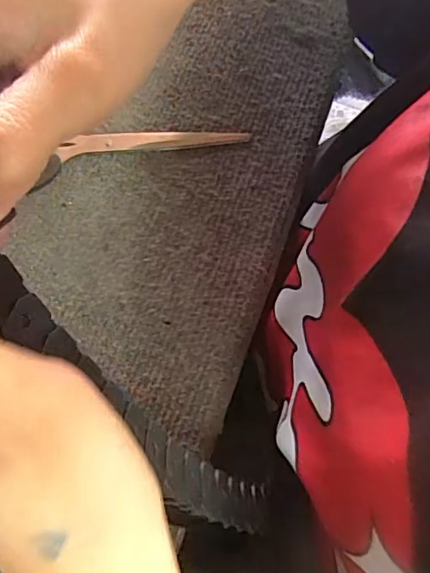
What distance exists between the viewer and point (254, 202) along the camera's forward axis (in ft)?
1.04

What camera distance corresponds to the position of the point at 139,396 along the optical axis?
10.92 inches

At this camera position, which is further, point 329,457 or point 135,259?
point 135,259

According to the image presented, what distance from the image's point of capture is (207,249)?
1.000ft

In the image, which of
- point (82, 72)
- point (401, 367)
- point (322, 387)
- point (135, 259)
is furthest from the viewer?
point (135, 259)

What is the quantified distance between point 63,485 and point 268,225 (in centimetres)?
22.9

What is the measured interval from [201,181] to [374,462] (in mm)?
188

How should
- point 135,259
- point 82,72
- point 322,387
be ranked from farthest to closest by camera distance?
point 135,259
point 322,387
point 82,72

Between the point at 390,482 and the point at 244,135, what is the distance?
0.22 meters

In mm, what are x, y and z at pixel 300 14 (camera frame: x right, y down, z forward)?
(56, -192, 353)

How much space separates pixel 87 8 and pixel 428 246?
0.14 meters

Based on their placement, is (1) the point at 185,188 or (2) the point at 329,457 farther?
(1) the point at 185,188

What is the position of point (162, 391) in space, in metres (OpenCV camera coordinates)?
(-0.031, 0.055, 0.281)

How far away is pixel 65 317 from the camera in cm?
28.3

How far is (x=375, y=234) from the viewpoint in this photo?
0.690ft

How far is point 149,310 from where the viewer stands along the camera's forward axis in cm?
29.1

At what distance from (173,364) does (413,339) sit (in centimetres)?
13.2

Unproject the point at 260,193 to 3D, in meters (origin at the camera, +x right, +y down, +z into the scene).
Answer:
(0.024, -0.060, 0.319)

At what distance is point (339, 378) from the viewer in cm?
21.2

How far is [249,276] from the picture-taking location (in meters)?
0.30

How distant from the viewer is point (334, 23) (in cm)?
35.8

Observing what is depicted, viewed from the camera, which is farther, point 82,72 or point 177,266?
point 177,266

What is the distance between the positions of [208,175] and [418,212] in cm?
14.6
